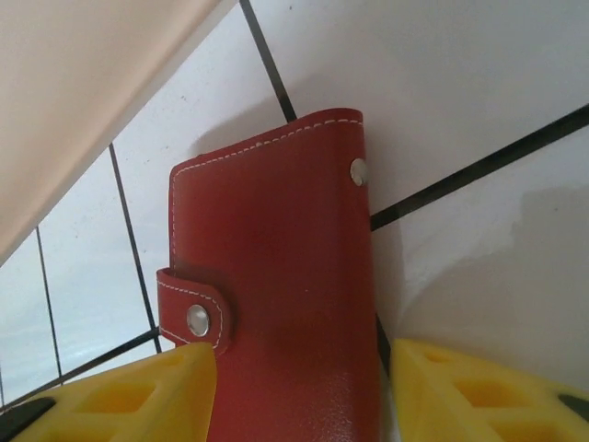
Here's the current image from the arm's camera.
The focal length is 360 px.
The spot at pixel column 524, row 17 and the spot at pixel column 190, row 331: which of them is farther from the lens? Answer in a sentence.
The spot at pixel column 190, row 331 is deeper.
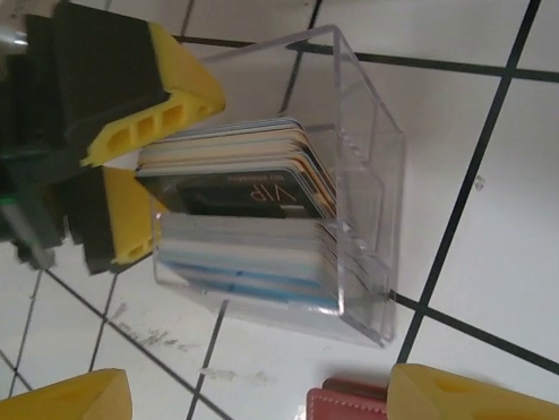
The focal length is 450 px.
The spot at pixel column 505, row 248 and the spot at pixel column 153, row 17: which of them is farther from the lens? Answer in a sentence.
The spot at pixel column 153, row 17 is deeper.
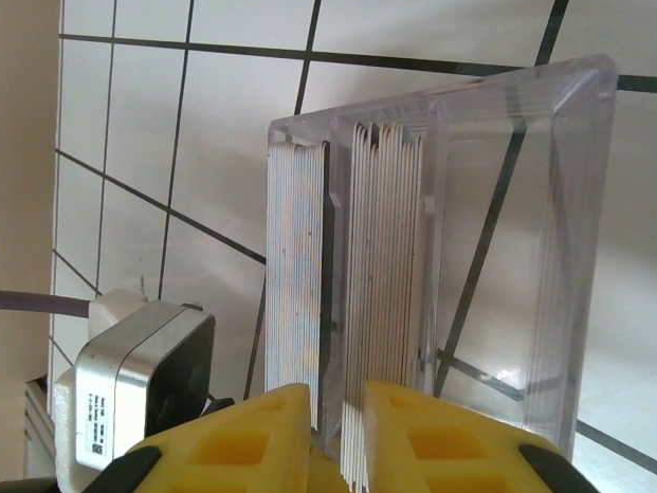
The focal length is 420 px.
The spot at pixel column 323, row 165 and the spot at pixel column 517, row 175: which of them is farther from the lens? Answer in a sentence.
The spot at pixel column 517, row 175 is deeper.
